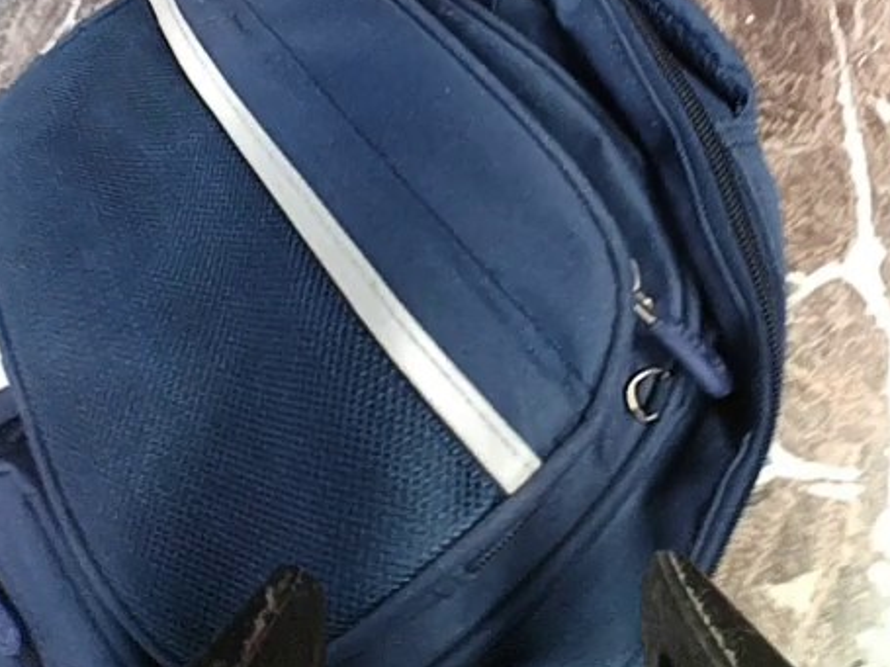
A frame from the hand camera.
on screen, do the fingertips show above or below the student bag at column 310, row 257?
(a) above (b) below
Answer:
(b) below
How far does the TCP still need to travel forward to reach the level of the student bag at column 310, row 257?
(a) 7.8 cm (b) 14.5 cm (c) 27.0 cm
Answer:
(a) 7.8 cm
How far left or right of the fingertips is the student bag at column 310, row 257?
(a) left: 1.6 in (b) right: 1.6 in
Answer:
(a) left: 1.6 in
